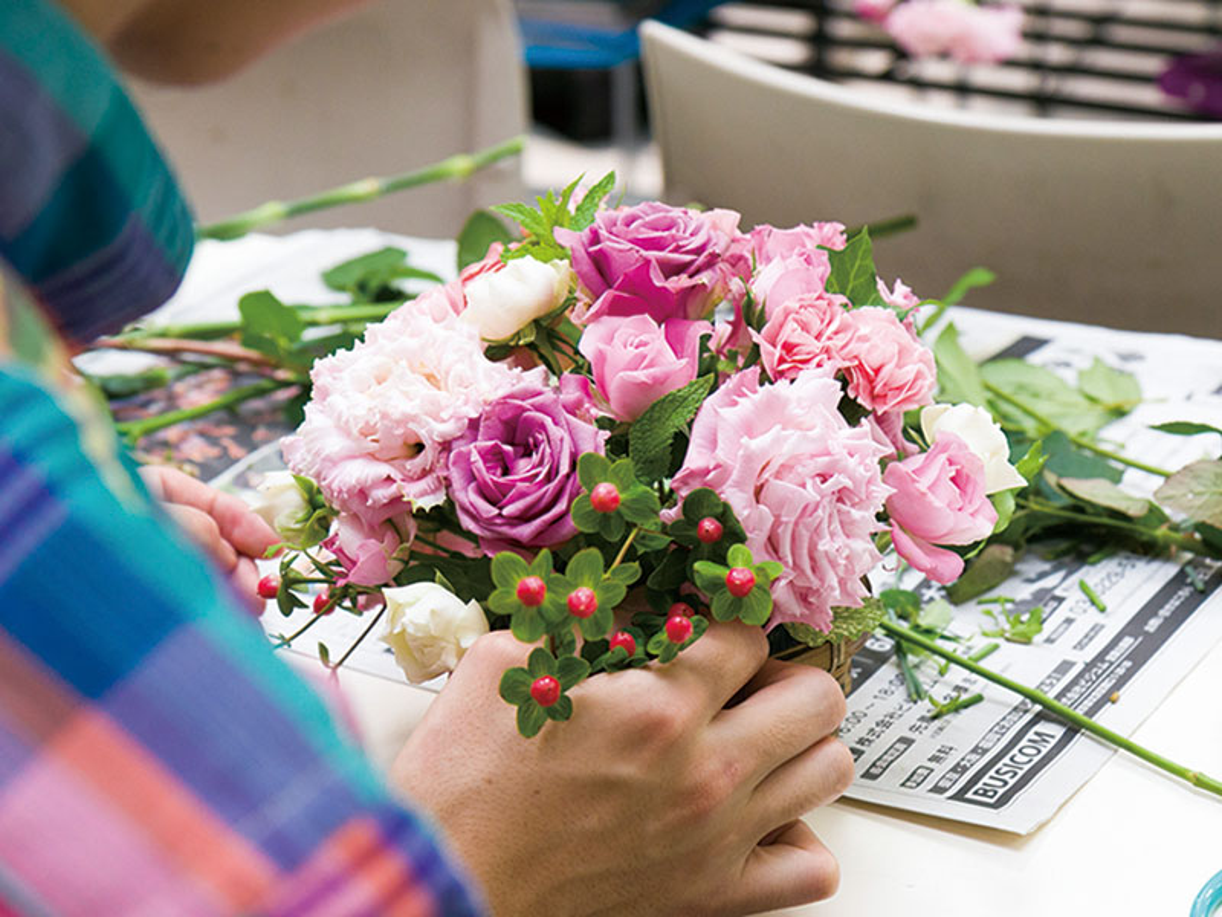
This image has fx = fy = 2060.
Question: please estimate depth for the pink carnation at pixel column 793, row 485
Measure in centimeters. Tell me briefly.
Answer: About 62.5 cm.

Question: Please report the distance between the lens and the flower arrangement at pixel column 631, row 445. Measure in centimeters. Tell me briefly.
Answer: It's about 64.9 cm away.

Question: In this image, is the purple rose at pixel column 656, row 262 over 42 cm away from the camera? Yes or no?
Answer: Yes.

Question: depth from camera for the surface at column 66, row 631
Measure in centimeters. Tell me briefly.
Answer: Roughly 43.6 cm from the viewpoint.

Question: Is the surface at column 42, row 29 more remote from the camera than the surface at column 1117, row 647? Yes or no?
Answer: No.

